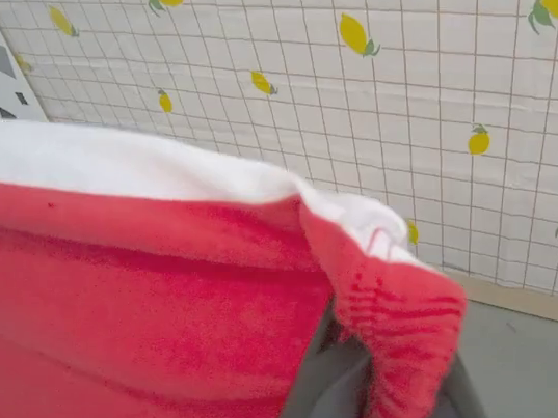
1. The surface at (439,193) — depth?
79.4 cm
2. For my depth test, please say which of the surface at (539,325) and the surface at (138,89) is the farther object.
the surface at (138,89)
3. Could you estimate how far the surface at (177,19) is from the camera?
85.5 cm
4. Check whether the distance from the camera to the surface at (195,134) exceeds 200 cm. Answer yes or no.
no
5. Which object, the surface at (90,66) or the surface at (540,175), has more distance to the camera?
the surface at (90,66)
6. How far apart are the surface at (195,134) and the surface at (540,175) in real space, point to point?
62.5 cm
